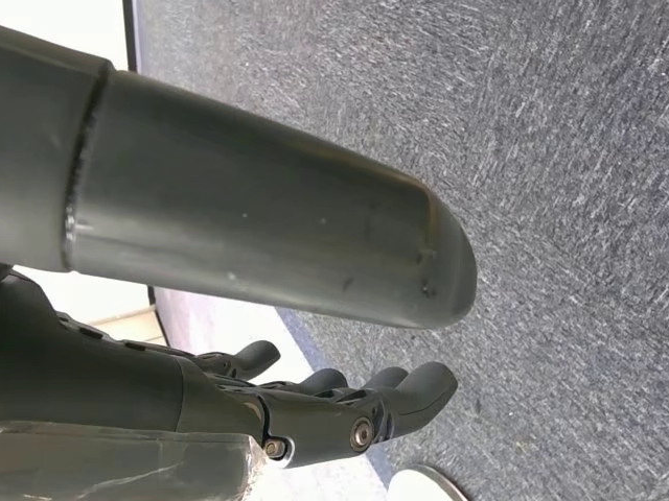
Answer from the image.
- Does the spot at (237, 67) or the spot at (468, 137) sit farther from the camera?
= spot at (237, 67)
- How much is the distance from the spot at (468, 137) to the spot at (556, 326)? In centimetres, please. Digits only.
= 37.6
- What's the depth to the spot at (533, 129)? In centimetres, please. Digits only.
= 74.0
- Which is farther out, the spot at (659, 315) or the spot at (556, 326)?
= spot at (556, 326)
